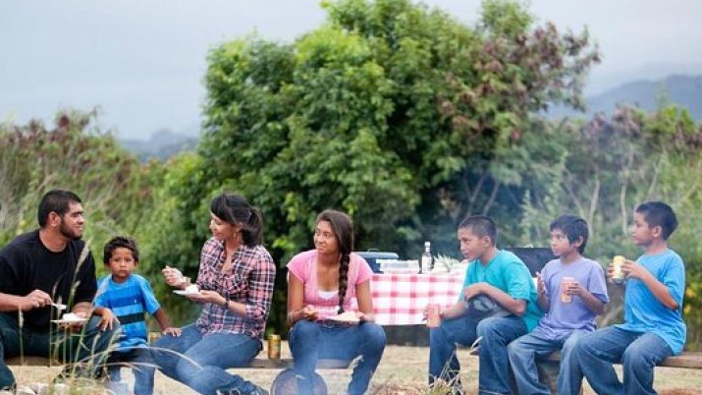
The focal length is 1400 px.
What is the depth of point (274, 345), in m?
8.19
